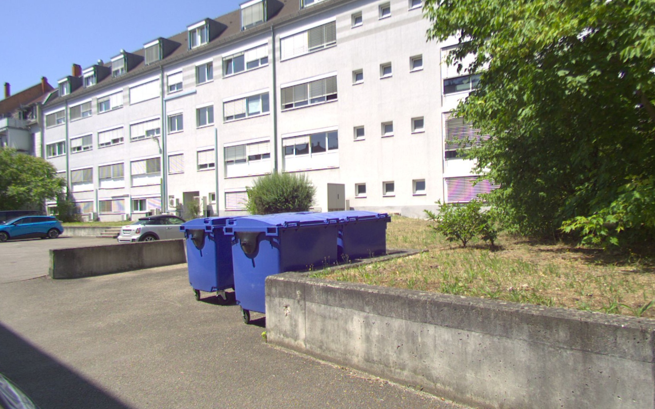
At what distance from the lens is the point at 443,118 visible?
19.2 meters

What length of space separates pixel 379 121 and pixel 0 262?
16917mm

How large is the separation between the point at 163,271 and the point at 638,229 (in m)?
9.47

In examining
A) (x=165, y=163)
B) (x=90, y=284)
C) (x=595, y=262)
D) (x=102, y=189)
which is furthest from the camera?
(x=102, y=189)

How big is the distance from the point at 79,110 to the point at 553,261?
4494 centimetres

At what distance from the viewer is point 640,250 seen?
5.28 metres

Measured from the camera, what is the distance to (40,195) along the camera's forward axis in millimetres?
36198

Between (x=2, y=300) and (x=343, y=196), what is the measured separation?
1117 cm

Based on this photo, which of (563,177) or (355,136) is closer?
(563,177)

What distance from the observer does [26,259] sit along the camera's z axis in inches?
585

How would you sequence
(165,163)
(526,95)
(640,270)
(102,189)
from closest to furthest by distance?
(640,270) < (526,95) < (165,163) < (102,189)

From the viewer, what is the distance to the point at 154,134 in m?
36.8

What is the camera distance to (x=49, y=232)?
2638 centimetres

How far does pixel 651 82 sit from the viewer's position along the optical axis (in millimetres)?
3570

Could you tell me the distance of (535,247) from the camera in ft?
20.8

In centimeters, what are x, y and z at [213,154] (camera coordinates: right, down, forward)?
(-810, -345, 2860)

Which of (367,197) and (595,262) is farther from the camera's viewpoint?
(367,197)

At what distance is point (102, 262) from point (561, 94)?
9821 millimetres

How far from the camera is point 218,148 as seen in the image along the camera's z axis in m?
28.1

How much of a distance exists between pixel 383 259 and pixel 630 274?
9.18 ft

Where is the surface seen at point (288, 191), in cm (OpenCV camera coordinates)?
(-180, -59, 1848)

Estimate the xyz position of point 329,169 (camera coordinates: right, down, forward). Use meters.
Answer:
(0.15, -1.98, 22.97)
